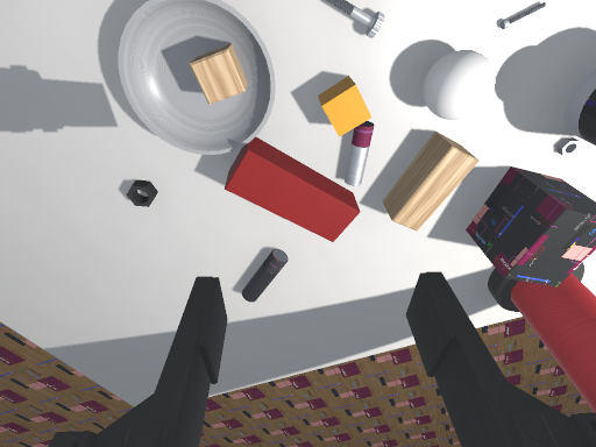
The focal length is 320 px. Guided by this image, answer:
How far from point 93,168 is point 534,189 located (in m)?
0.348

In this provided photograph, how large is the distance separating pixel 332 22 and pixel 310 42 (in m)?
0.018

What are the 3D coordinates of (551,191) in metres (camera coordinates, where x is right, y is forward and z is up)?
(0.195, 0.246, 0.025)

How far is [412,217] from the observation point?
0.263 m

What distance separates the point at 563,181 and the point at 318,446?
2.558 meters

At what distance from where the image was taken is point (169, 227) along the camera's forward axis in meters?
0.294

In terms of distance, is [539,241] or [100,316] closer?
[539,241]

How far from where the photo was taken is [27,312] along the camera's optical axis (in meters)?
0.351

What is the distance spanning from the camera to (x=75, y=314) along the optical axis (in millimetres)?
357

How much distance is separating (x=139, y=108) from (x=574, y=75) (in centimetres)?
31.0

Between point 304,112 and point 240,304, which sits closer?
point 304,112

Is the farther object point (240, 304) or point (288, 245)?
point (240, 304)

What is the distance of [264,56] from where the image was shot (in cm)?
19.8

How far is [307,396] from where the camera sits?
182.3 cm

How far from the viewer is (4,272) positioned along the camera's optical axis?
315mm

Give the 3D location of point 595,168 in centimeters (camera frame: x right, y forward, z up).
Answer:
(26.2, 28.2, 4.9)

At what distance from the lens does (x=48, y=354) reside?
1453 mm
